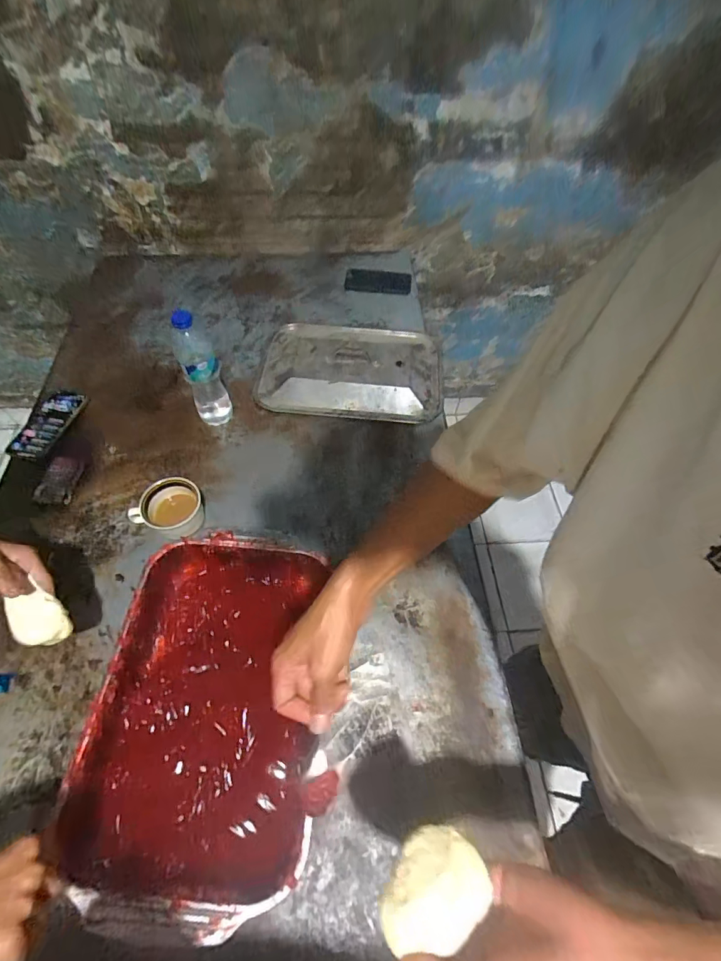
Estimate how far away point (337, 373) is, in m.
0.91
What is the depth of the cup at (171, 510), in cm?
70.9
